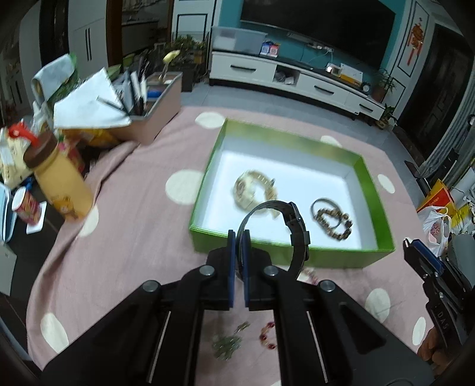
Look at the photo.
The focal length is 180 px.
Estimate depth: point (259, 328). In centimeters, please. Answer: It's roughly 17.0 centimeters from the lens.
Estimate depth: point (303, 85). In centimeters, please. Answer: It's roughly 150.9 centimeters from the lens.
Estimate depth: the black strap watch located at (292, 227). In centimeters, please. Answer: It's roughly 13.3 centimeters from the lens.
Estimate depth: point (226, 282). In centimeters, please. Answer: It's roughly 7.4 centimeters from the lens.
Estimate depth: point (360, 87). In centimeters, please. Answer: It's roughly 152.5 centimeters from the lens.
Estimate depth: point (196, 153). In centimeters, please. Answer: It's roughly 33.6 centimeters from the lens.
